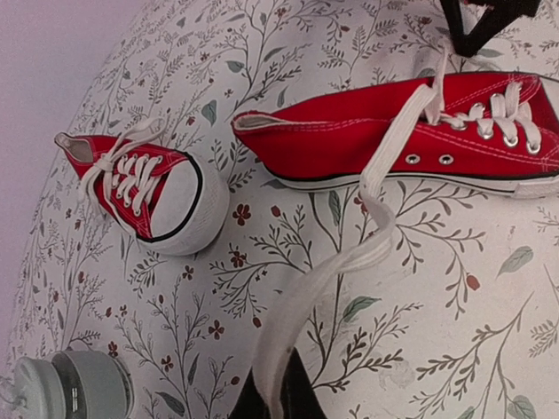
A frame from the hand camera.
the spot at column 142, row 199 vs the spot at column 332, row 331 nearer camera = the spot at column 332, row 331
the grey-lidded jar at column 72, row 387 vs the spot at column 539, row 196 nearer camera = the spot at column 539, row 196
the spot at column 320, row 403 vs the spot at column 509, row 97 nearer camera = the spot at column 509, row 97
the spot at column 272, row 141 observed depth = 6.8 inches
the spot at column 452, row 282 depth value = 6.4 inches
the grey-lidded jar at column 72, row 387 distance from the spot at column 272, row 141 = 9.8 inches
